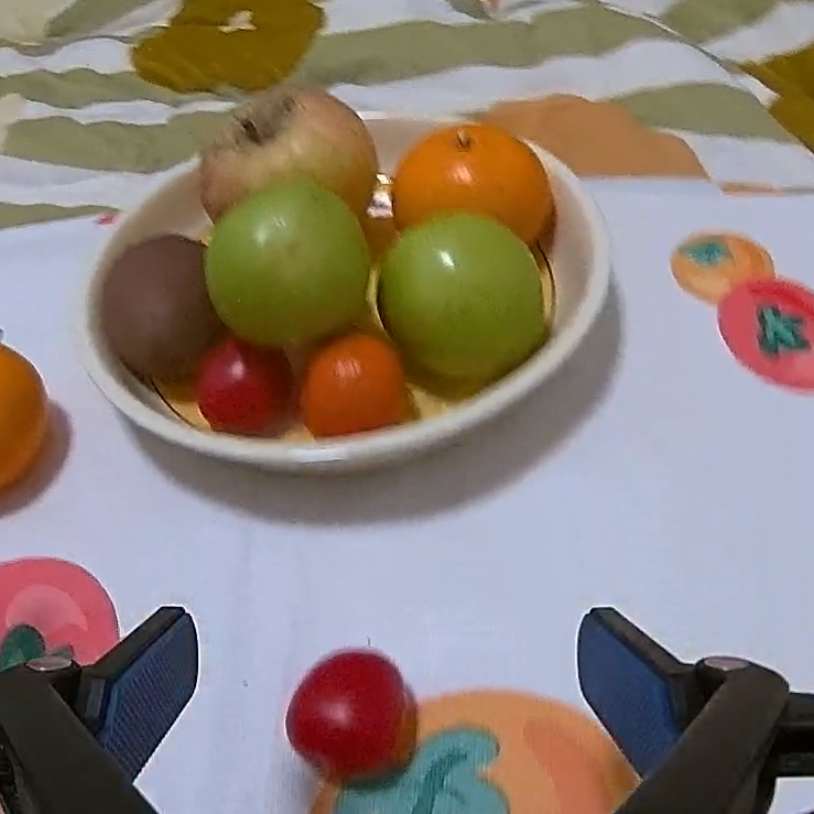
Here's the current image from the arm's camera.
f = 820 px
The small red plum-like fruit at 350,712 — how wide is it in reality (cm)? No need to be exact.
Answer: Approx. 3 centimeters.
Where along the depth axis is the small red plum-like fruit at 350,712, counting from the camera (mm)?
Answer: Approx. 197 millimeters.
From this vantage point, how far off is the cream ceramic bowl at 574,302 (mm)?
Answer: Approx. 279 millimeters.
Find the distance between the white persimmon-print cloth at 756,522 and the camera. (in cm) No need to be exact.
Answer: Approx. 24 centimeters.
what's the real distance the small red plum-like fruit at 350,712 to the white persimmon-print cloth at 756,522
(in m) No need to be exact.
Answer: Approx. 0.14 meters.
